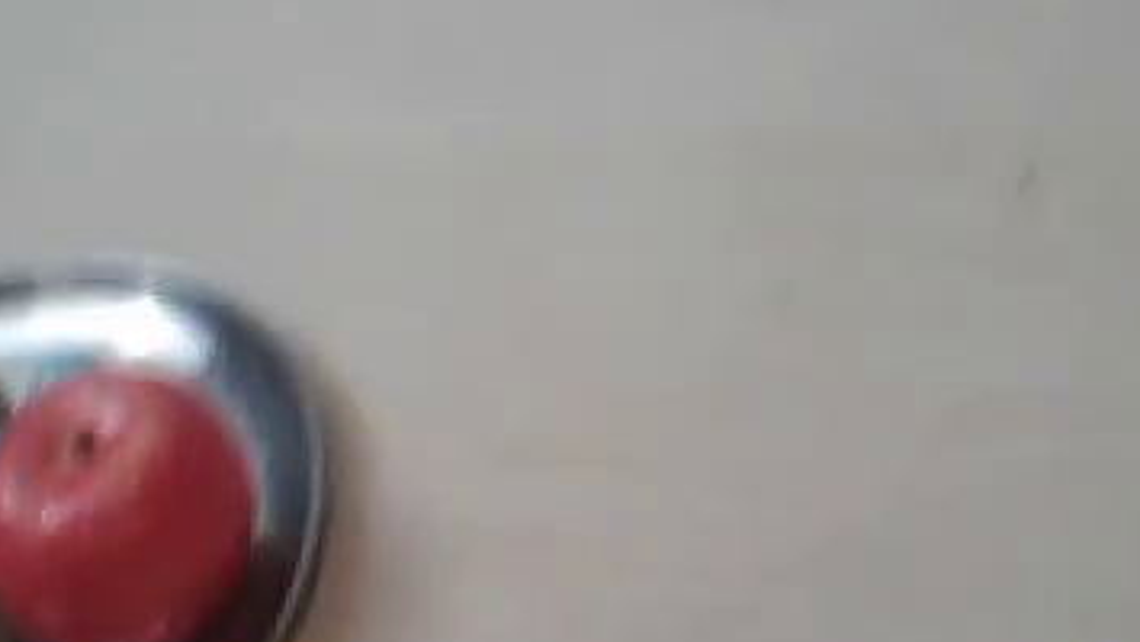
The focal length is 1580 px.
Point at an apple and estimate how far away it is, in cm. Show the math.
Position in the image: (114, 492)
Edges: (11, 617), (216, 412)
Size in pixels = √((216 - 11)² + (617 - 412)²) = 290 px
Actual size ≈ 8.1 cm
Depth = focal length × actual size / size in pixels = 1580 × 8.1 / 290 = 44.1 cm
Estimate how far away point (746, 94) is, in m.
0.558
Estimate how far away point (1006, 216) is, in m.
0.494
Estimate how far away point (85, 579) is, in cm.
43.4
